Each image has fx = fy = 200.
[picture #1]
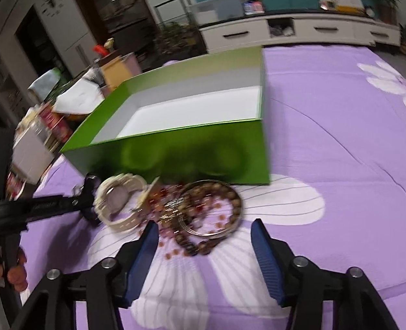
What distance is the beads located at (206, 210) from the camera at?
18.3 centimetres.
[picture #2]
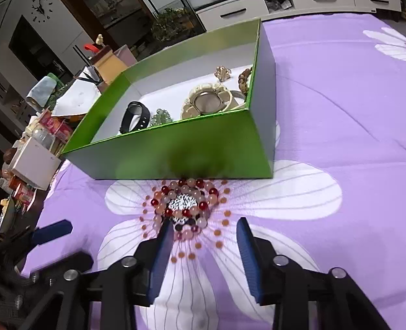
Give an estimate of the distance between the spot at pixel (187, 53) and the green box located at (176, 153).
20.7 centimetres.
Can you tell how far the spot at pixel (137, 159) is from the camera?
18.9 centimetres.
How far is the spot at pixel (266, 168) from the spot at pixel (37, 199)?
60.0 centimetres.
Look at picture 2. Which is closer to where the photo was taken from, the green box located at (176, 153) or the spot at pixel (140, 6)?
The green box located at (176, 153).
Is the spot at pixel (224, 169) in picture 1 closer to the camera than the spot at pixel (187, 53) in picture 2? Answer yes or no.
Yes.
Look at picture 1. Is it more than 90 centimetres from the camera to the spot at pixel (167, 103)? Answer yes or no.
No.
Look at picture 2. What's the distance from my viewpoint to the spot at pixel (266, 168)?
14.7 centimetres.
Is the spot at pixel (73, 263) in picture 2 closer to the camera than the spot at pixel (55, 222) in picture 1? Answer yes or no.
Yes.
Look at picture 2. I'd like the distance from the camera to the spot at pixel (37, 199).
42.0 centimetres.
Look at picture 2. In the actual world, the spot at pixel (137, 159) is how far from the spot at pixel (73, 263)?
11.4 centimetres.
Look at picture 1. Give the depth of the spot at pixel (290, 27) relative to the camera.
136.5 centimetres.
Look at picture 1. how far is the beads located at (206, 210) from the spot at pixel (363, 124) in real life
21.6 centimetres.
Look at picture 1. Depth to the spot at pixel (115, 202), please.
21.2 centimetres.
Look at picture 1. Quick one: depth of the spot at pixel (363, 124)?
18.4 centimetres.
